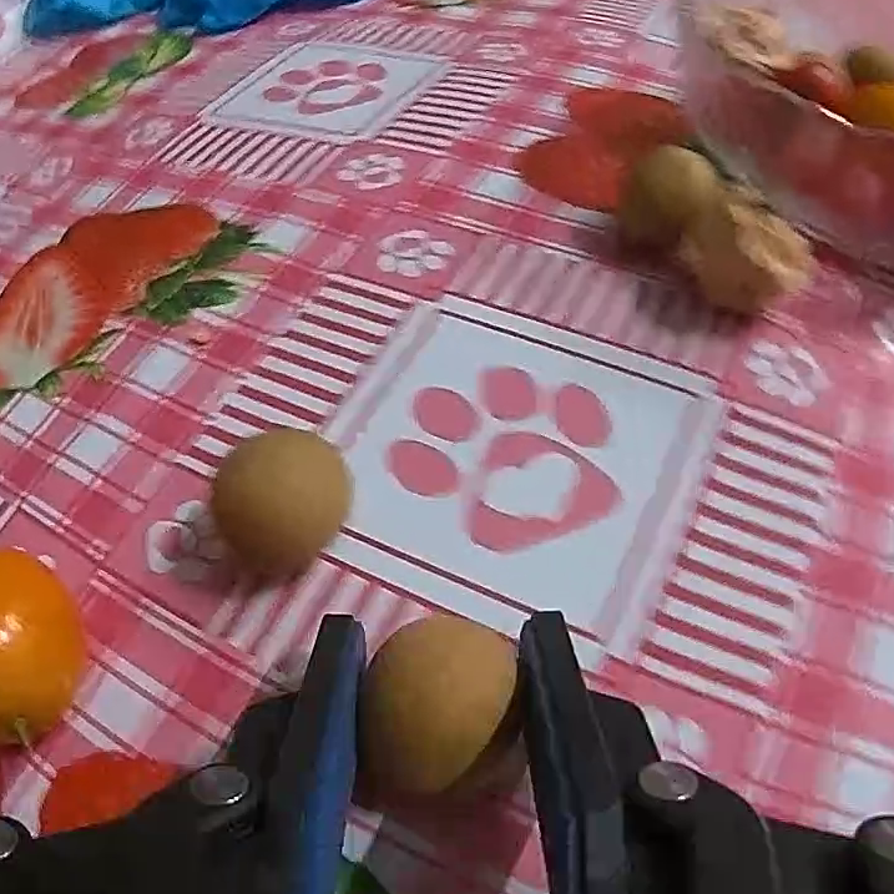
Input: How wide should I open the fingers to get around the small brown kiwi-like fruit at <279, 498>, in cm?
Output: 2.4 centimeters.
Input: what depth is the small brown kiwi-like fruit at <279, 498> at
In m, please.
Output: 0.129 meters.
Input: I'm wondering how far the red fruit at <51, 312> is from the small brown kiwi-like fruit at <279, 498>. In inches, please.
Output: 4.6 inches.
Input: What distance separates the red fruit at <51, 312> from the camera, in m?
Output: 0.198 meters.
